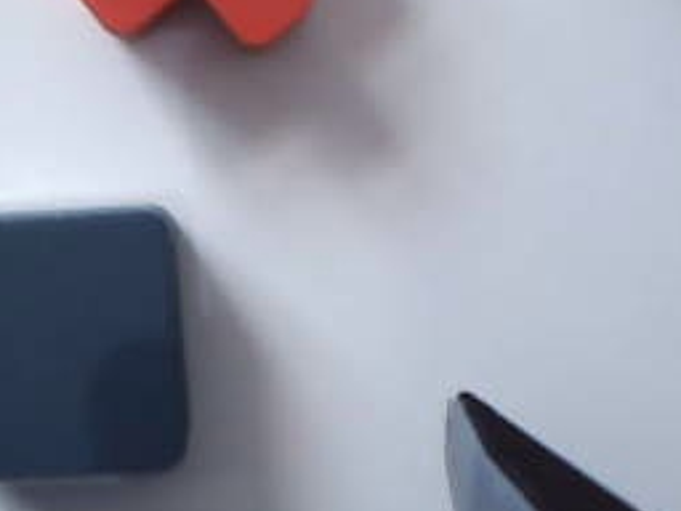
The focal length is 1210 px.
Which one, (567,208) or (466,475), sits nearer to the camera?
(466,475)

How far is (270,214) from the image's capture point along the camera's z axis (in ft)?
0.53

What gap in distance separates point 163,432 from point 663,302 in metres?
0.07

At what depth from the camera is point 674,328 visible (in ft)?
0.55

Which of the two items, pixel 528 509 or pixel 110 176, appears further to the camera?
pixel 110 176

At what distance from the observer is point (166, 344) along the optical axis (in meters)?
0.15

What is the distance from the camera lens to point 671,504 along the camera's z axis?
170 millimetres

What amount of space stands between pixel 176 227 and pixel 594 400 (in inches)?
2.36

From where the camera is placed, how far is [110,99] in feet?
0.51

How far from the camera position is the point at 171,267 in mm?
148

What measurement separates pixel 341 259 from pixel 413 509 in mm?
35

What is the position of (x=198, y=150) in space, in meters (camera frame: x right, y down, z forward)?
(-0.019, -0.014, 0.158)

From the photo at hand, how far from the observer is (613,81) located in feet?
0.53

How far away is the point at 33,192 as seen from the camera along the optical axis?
157 mm

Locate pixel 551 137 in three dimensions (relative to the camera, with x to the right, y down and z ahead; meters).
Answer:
(0.027, -0.015, 0.162)

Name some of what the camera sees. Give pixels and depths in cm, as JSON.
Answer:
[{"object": "cube", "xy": [54, 341], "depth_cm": 14.6}]

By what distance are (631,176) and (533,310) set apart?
0.02m
